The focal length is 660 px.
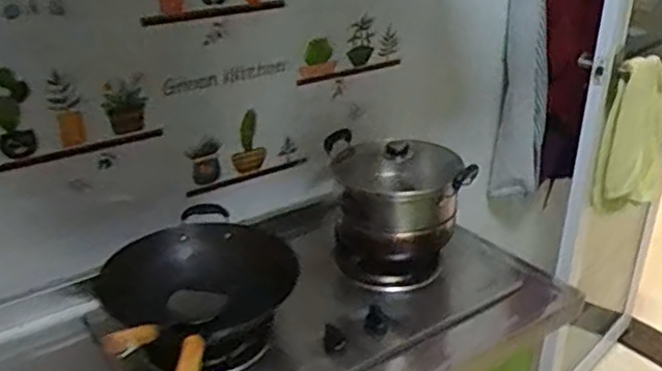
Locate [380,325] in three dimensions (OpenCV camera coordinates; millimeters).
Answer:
(81, 232, 1092)

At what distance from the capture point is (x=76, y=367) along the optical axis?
1.149 m

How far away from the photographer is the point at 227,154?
4.088 ft

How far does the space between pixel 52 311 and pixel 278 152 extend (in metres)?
0.498

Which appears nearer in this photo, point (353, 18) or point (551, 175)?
point (353, 18)

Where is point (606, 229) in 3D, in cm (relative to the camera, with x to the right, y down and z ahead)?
(83.6, 13.4, 200.5)

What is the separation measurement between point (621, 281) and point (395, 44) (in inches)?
46.18

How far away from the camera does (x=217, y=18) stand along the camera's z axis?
112.5 centimetres

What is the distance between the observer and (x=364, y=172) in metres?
1.281

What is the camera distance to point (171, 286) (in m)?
1.176

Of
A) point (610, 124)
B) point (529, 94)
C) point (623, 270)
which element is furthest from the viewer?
point (623, 270)

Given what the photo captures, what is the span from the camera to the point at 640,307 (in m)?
2.238

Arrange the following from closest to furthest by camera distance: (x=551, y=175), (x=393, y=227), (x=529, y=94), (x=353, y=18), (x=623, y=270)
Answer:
(x=393, y=227) → (x=353, y=18) → (x=529, y=94) → (x=551, y=175) → (x=623, y=270)

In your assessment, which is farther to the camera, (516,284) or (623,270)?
(623,270)

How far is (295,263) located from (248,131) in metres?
0.341

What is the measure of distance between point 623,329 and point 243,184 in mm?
1453

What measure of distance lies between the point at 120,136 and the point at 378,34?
0.562 meters

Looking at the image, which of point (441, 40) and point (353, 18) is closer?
point (353, 18)

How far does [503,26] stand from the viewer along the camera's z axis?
1562mm

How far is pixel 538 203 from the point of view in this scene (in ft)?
6.041

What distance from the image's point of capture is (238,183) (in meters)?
1.279

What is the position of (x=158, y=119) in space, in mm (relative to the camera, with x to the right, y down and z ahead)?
(-295, -113, 1128)

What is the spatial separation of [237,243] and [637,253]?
1414mm
